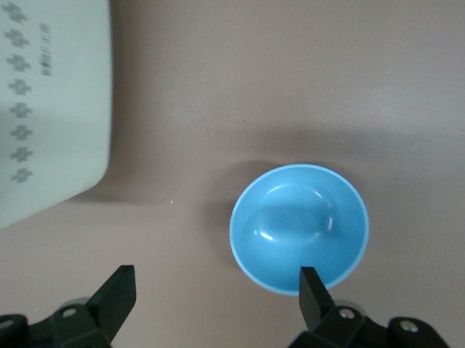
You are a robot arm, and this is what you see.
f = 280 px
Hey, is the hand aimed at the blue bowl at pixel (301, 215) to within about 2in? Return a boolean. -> false
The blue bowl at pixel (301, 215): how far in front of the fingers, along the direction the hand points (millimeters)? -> 155mm
